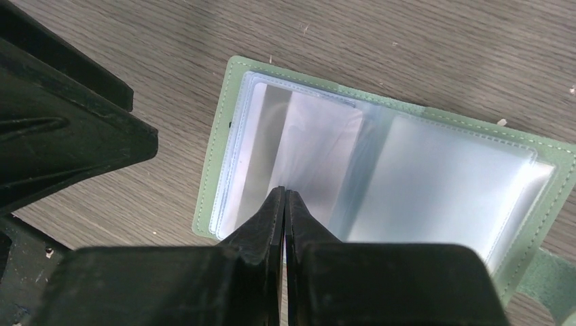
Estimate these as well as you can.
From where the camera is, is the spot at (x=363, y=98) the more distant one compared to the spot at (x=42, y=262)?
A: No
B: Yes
A
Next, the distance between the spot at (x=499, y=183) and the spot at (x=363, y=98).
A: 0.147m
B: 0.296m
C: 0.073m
C
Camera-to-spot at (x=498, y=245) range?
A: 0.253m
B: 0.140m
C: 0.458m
B
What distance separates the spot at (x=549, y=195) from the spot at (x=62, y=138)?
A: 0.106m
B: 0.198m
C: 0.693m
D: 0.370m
B
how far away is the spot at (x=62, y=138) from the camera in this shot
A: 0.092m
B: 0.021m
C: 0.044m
A
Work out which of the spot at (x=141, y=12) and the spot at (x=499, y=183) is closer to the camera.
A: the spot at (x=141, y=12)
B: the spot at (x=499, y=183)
B
